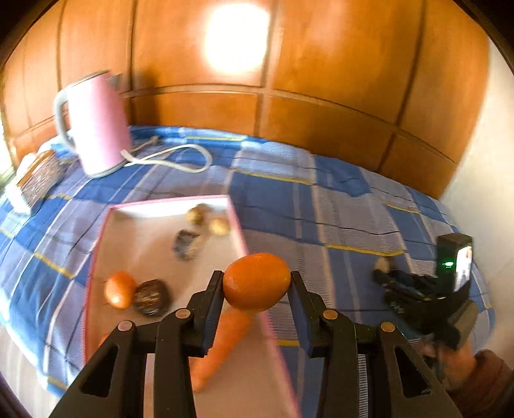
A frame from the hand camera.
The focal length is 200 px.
check: width of the orange at (x=256, y=280) < 2.6 cm?
Answer:
no
Need the farther of the carrot and the bedsheet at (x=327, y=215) from the camera.
Answer:
bedsheet
Depth-wise, the orange at (x=256, y=280) or the pink-rimmed shallow box: which comes first?
Answer:
orange
Let me check the distance from the orange at (x=256, y=280) to the bedsheet at (x=327, y=215). Answer in centimeters. Number only.
Answer:
27.9
